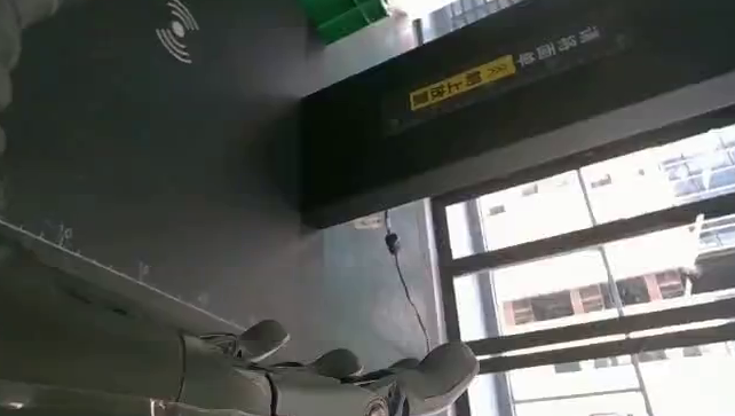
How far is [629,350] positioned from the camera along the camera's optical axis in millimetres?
2731

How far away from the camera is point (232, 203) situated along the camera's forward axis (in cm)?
36.4

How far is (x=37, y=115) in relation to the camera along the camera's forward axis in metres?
0.23

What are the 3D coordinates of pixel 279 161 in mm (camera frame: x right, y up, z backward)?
(-80, 42, -451)

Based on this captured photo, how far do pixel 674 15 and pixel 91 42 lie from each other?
0.38 meters

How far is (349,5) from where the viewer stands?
2.001ft

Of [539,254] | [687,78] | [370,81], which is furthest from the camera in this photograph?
[539,254]

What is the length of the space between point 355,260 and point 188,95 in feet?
0.94

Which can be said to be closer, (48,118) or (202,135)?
(48,118)

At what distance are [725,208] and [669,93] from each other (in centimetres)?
299.5

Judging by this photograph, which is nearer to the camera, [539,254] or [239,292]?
[239,292]

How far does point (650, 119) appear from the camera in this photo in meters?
0.36

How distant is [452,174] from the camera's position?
1.335 feet

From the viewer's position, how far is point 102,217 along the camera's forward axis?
24.9 centimetres

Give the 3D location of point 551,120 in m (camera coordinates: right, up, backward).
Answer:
(0.133, 0.063, -0.371)

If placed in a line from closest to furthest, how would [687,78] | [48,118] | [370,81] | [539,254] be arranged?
[48,118]
[687,78]
[370,81]
[539,254]

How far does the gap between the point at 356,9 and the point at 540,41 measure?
0.28 metres

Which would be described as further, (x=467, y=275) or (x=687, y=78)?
(x=467, y=275)

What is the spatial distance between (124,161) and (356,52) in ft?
1.83

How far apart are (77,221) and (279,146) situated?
24.0 centimetres

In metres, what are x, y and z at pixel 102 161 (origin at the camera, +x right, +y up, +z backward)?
(-0.142, 0.025, -0.259)

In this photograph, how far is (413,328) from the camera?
730 millimetres

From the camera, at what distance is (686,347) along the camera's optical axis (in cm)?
258.4
